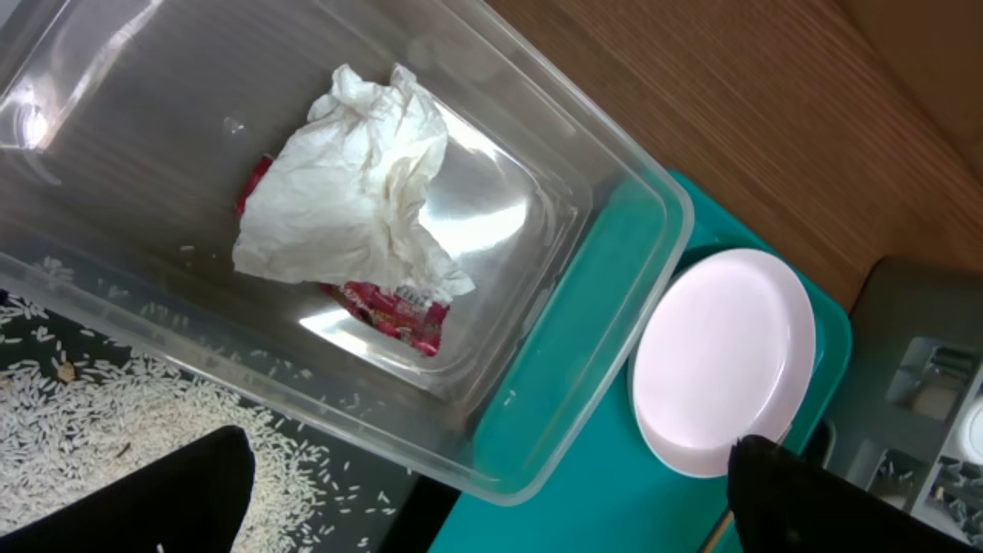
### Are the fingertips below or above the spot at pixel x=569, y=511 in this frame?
Above.

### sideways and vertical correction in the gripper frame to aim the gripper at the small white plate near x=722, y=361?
Right by 191mm; down by 174mm.

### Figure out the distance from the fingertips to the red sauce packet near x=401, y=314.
About 187mm.

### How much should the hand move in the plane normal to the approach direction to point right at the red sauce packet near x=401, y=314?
Left by 51mm; down by 67mm.

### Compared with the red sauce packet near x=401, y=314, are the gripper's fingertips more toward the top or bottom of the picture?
Bottom.

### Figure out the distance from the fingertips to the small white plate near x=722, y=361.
About 376mm.

